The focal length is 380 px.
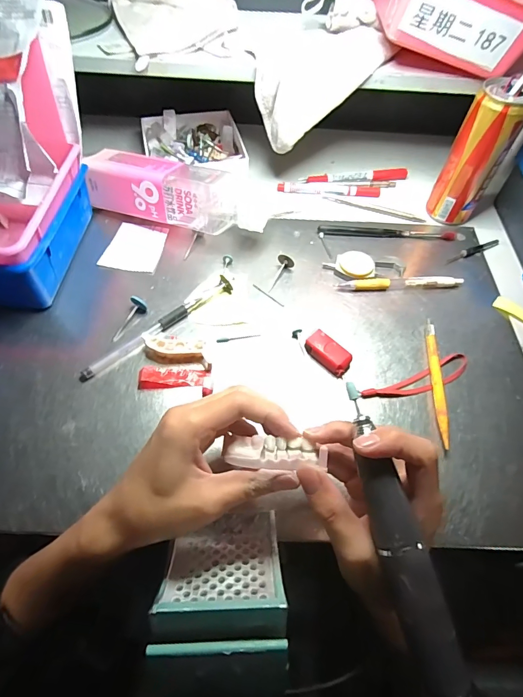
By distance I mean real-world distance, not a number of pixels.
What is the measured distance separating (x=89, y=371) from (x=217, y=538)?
0.179 meters

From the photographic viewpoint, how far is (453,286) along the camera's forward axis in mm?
419

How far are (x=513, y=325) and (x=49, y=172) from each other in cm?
48.9

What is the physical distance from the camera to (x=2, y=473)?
0.295 metres

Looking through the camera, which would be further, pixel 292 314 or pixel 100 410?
pixel 292 314

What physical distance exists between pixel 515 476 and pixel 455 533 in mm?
76

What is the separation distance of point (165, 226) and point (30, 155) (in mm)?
151

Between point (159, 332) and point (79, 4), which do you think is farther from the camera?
point (79, 4)

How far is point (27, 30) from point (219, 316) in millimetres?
288

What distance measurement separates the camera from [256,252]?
0.439 meters

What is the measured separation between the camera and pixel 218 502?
0.728 feet

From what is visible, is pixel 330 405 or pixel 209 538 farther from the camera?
pixel 330 405

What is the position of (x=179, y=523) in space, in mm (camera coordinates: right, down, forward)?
(-47, 101, 219)

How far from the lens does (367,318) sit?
39.0 cm

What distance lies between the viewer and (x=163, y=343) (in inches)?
13.55

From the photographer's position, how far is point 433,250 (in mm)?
456

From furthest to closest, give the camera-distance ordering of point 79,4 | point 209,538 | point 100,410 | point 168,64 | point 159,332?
1. point 79,4
2. point 168,64
3. point 159,332
4. point 100,410
5. point 209,538

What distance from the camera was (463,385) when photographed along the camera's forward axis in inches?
14.03

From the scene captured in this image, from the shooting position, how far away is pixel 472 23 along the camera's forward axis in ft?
1.161

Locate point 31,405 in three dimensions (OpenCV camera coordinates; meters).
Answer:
(-0.193, 0.048, 0.319)

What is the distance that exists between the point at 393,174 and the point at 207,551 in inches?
20.14

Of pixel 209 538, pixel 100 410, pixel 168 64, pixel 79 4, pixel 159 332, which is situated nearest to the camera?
pixel 209 538

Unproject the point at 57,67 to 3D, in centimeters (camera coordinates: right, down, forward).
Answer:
(-19.5, -26.8, 36.3)
